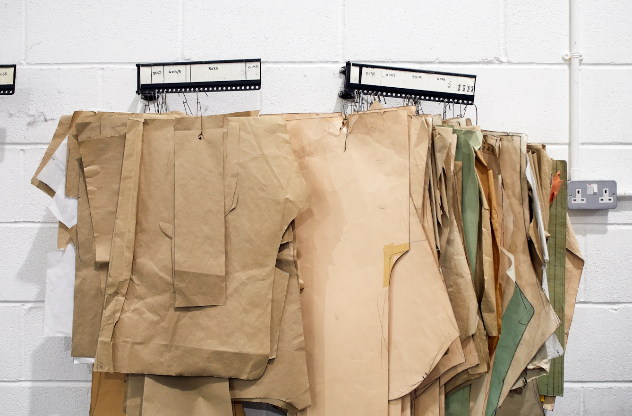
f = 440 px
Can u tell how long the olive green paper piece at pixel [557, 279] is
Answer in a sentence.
The actual length of the olive green paper piece at pixel [557, 279] is close to 0.68 meters.
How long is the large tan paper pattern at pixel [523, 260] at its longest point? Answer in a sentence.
Physically, the large tan paper pattern at pixel [523, 260] is about 0.72 meters in length.
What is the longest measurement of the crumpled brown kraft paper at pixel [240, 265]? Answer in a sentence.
At its longest, the crumpled brown kraft paper at pixel [240, 265] measures roughly 0.67 meters.
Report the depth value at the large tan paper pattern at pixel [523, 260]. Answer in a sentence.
From the lens, the large tan paper pattern at pixel [523, 260] is about 1.20 meters away.
